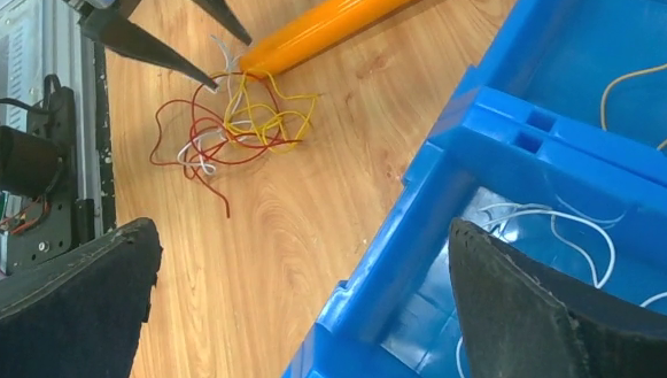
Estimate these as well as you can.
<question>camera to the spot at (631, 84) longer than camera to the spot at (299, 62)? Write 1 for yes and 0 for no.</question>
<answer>0</answer>
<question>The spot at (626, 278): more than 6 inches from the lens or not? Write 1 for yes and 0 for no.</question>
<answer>1</answer>
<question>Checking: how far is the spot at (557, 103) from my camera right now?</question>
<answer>about 12.6 inches</answer>
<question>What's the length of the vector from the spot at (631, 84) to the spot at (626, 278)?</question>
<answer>about 4.7 inches</answer>
